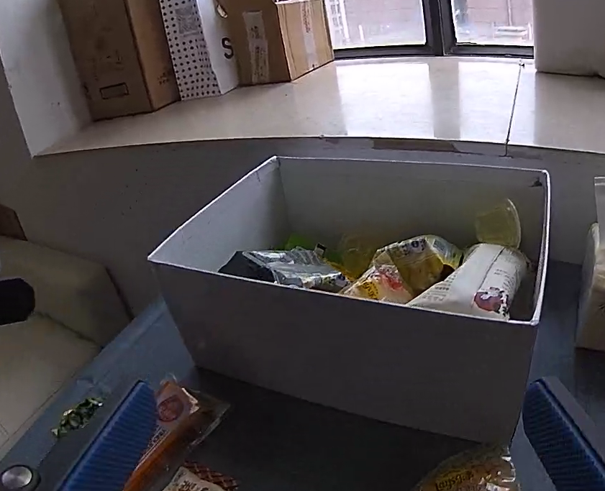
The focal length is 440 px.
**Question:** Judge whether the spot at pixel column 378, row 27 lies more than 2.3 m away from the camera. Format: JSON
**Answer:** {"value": false}

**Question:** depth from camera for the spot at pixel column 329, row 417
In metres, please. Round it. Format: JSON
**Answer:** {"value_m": 0.32}

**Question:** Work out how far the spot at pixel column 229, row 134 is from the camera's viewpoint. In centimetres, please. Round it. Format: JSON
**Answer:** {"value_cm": 57}

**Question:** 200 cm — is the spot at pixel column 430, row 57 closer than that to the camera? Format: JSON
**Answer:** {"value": true}

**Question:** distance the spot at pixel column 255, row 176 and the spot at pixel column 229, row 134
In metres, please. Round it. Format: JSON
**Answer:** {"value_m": 0.14}

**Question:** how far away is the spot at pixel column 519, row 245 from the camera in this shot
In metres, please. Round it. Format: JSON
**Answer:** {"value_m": 0.38}

